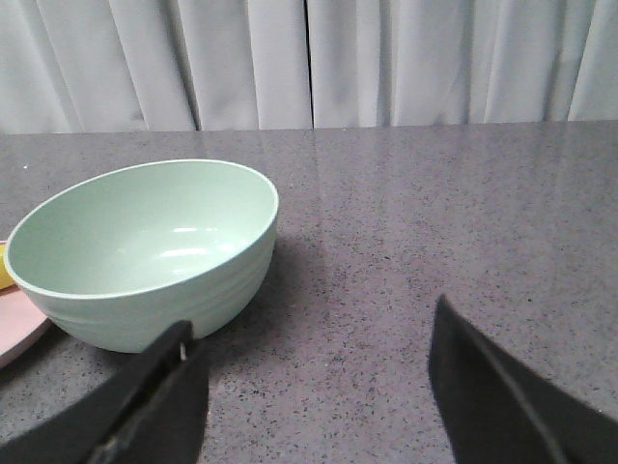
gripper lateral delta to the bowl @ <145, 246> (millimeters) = left by 158
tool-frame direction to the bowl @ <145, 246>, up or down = down
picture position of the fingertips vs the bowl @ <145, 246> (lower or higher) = lower
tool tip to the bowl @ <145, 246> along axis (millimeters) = 316
